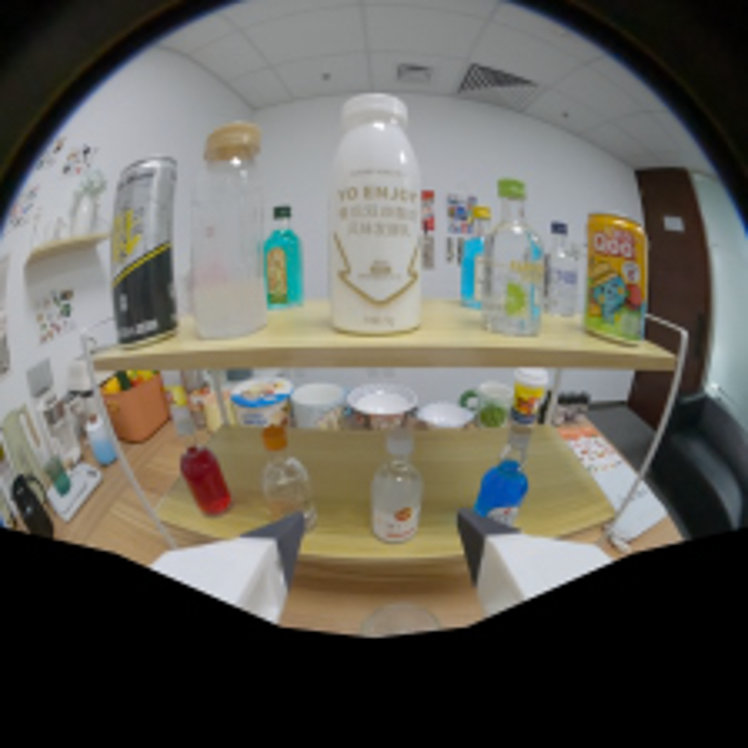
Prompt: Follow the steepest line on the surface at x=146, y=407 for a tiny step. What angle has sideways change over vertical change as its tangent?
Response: approx. 7 deg

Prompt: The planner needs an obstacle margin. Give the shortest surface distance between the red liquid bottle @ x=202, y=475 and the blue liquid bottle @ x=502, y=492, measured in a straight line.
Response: approx. 21 cm

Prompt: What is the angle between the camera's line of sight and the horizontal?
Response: approx. 22 deg

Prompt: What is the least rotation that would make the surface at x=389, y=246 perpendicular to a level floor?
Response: approx. 1 deg

